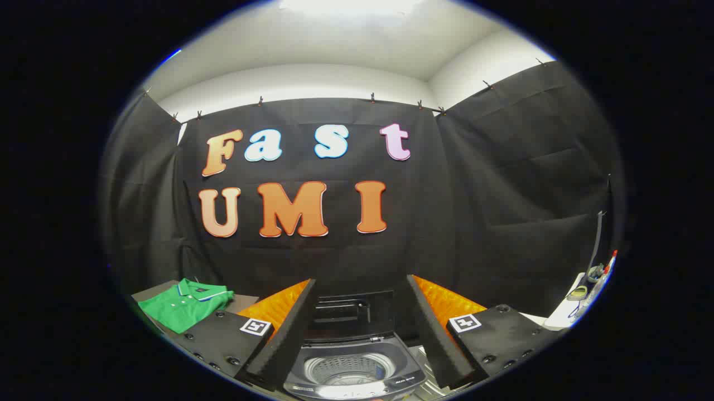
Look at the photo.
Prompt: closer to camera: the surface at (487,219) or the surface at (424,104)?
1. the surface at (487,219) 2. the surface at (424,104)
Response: 1

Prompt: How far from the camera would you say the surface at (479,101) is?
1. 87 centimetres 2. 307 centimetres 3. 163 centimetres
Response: 1

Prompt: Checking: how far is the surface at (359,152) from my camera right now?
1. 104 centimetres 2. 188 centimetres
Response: 1

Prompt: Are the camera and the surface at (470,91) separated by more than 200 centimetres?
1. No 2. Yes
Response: 1

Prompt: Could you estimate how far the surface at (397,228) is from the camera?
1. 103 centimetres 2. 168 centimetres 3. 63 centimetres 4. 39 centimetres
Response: 1

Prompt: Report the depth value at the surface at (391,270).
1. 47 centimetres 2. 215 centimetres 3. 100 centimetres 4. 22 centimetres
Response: 3

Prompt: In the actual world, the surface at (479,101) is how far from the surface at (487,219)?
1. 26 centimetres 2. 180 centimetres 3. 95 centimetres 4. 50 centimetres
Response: 3

